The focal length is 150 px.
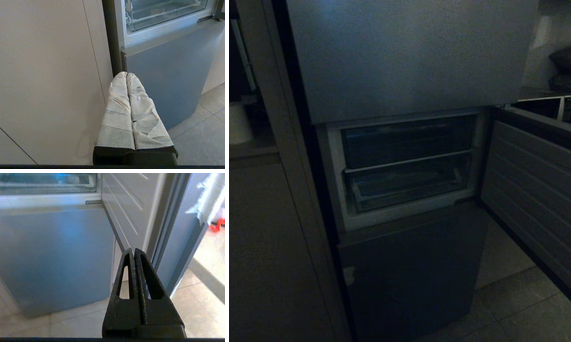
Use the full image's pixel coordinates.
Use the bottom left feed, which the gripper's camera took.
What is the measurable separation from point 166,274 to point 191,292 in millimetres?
1202

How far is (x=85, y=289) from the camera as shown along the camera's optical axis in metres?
1.042

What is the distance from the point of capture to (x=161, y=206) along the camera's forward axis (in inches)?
8.15

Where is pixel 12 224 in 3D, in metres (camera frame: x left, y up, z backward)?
(0.401, 0.134, -0.628)

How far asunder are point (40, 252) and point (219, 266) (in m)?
0.728

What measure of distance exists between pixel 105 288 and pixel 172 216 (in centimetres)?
95.5

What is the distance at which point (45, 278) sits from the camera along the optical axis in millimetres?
867

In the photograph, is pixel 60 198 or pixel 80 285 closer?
pixel 60 198

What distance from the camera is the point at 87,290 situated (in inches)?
41.74

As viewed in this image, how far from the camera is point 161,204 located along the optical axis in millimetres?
207

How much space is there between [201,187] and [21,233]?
691 mm

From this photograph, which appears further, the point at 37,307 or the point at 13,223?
the point at 37,307

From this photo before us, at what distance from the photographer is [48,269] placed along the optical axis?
833mm

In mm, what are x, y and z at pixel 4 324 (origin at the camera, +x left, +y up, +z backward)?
(714, -443, -1038)

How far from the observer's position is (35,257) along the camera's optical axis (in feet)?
2.493

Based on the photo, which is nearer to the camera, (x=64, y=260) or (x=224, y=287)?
(x=224, y=287)

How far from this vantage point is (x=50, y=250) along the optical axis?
0.760m
